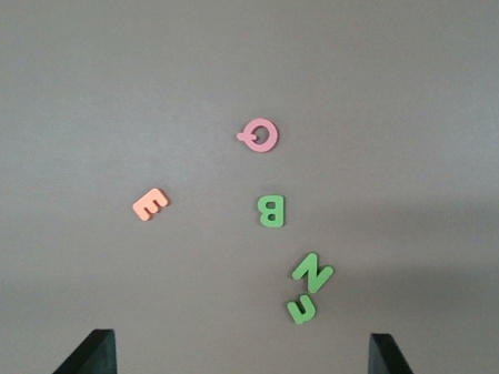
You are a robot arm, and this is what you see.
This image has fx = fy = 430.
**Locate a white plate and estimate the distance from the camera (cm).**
I can't see the white plate here.

**Give a pixel on any green letters, and its distance along the optical axis in cm.**
column 312, row 273, 42.2cm

